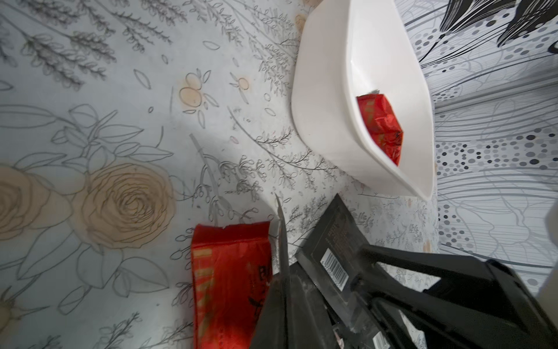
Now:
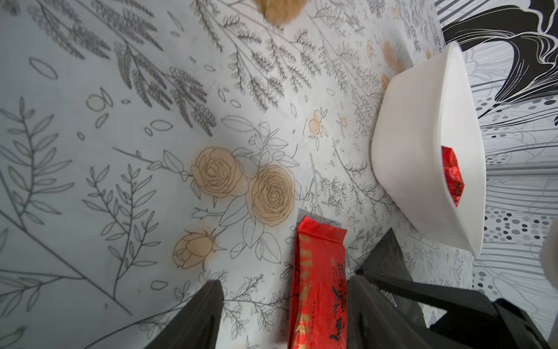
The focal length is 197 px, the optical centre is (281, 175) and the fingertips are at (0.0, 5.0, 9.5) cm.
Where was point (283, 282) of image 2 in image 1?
[180, 308]
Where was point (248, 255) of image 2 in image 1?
[100, 299]
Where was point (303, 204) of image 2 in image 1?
[192, 202]
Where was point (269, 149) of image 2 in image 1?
[104, 143]
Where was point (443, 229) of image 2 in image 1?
[389, 183]
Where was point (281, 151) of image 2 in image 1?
[132, 142]
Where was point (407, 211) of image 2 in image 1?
[350, 172]
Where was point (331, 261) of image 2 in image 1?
[246, 267]
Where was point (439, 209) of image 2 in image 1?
[375, 165]
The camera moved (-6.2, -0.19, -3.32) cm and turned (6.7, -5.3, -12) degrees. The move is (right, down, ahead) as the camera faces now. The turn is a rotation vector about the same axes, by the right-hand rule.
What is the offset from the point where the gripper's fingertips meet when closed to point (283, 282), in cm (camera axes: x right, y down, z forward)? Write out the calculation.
In image 1: (180, 308)
Lens distortion: small
With the camera's turn undone = (180, 308) rotated by (-6.7, 5.3, 12) degrees = (167, 313)
Shift in x = 167 - 283 = -116 px
Pixels from centre = 167 - 281 = -114 px
Depth = (focal length * move right - pixels from centre * move ahead) / shift = (197 * (-6.2) - (-114) * (-3.32)) / (-116) = (-1221.4 - 378.48) / (-116) = -1599.88 / (-116) = 13.8 cm
Right of the camera: about 0.1 cm
Down from the camera: about 7.0 cm
Offset = (right, down, depth) - fingertips = (0.1, 7.0, 13.8) - (0.0, 5.0, 9.5) = (0.1, 2.0, 4.3) cm
Between the fingers? no
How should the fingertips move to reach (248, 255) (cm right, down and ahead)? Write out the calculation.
In image 1: (100, 299)
Lens distortion: small
With the camera's turn undone = (100, 299) rotated by (-6.7, 5.3, 12) degrees = (97, 282)
Shift in x = 97 - 248 = -151 px
Pixels from centre = 97 - 281 = -184 px
Depth = (focal length * move right - pixels from centre * move ahead) / shift = (197 * (-6.2) - (-184) * (-3.32)) / (-151) = (-1221.4 - 610.88) / (-151) = -1832.28 / (-151) = 12.1 cm
Right of the camera: about -2.1 cm
Down from the camera: about 4.6 cm
Offset = (right, down, depth) - fingertips = (-2.1, 4.6, 12.1) - (0.0, 5.0, 9.5) = (-2.1, -0.4, 2.6) cm
Between the fingers? no
